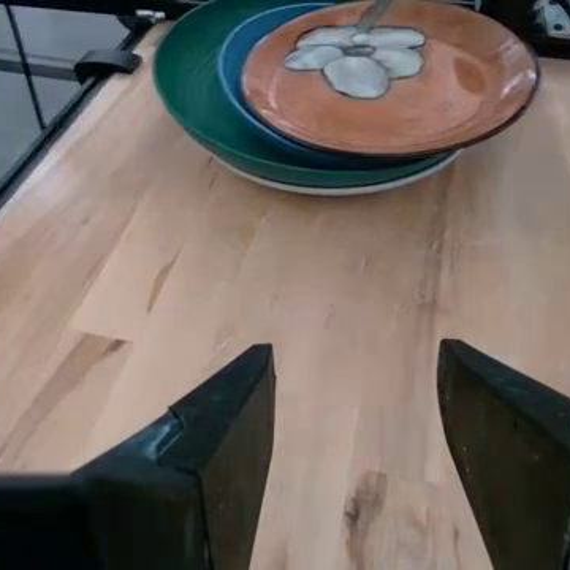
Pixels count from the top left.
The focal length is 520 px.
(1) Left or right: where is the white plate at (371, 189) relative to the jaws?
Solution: right
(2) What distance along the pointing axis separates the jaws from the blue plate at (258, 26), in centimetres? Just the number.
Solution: 35.8
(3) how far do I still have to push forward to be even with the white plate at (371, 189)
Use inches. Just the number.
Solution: 9.7
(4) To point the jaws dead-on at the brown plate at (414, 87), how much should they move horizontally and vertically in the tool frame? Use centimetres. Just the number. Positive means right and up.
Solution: (6.3, 5.9)
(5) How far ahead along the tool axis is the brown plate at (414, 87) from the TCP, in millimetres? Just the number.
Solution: 294
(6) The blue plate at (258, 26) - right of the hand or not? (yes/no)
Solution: No.
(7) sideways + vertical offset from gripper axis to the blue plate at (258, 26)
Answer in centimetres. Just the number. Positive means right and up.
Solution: (-5.2, 10.6)
